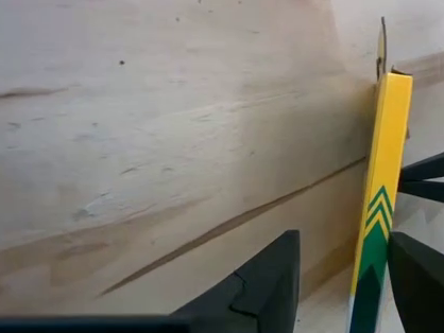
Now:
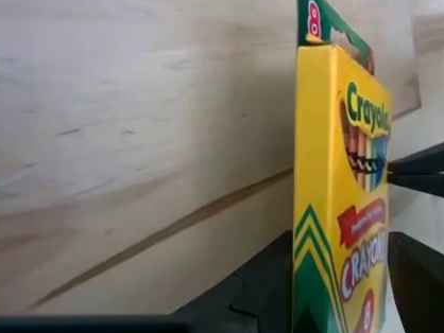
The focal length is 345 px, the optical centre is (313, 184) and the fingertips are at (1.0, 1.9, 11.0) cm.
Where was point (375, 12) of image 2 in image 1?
[366, 61]
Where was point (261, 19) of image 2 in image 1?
[264, 80]
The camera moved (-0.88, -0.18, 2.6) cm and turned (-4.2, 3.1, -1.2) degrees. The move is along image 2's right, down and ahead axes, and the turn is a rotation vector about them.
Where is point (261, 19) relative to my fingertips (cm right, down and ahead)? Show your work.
In image 1: (264, 80)
Lens distortion: small
Without the rotation = (264, 80) rotated by (4.2, -3.1, 1.2) degrees = (246, 49)
Parallax in y = 49 - 19 = 30 px
Pixels from centre = 49 - 184 = -135 px
Depth = (focal length * move down - pixels from centre * move ahead) / parallax = (345 * (-0.18) - (-135) * 2.6) / 30 = (-62.1 - (-351)) / 30 = 288.9 / 30 = 9.6 cm
Right of the camera = (x - centre x) * depth / focal length = (261 - 313) * 9.6 / 345 = -1.4 cm
Down from the camera = (y - centre y) * depth / focal length = (19 - 184) * 9.6 / 345 = -4.6 cm
From the fingertips = (right, down, depth) - fingertips = (-1.4, -4.6, 9.6) - (1.0, 1.9, 11.0) = (-2.4, -6.5, -1.4) cm
If I closed now, would that point be between the fingertips? no
